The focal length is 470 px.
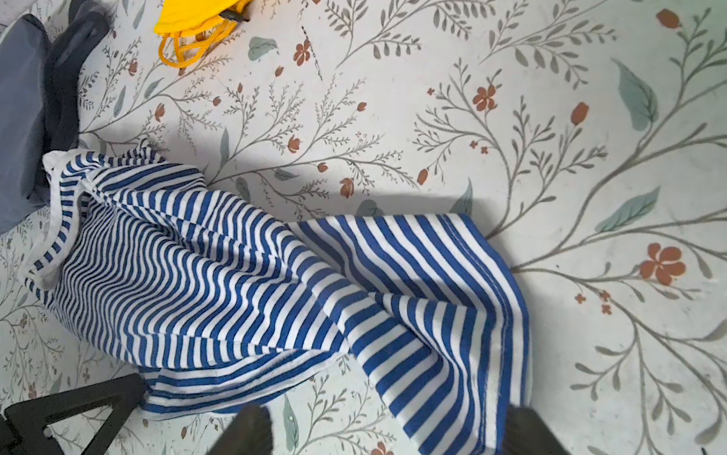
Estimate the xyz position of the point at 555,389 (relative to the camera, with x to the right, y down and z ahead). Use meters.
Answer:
(0.085, 0.065, 0.209)

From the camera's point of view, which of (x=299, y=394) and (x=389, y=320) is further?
(x=299, y=394)

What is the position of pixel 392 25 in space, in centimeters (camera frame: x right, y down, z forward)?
(1.8, -11.6, 27.2)

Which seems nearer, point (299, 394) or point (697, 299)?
point (697, 299)

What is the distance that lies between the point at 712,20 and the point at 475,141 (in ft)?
0.363

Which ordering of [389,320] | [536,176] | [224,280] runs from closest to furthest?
1. [536,176]
2. [389,320]
3. [224,280]

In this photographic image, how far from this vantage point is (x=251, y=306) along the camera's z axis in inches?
11.65

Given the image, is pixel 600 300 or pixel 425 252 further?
pixel 425 252

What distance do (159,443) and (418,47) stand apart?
12.92 inches

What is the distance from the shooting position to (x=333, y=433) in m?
0.279

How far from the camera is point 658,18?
0.616 ft

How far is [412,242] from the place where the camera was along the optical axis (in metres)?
0.240

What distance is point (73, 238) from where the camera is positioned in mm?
440

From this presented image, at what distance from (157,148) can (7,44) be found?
0.946 feet

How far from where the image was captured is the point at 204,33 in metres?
0.387

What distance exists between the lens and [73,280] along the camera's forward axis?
442 mm

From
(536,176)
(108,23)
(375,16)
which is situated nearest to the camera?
(536,176)

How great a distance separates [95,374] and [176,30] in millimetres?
292

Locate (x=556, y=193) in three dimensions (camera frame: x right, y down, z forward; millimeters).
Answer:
(90, -15, 211)

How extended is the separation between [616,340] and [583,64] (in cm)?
11.5

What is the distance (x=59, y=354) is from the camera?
0.487m

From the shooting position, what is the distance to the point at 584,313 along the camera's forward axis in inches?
7.96

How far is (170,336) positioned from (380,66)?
0.224 metres
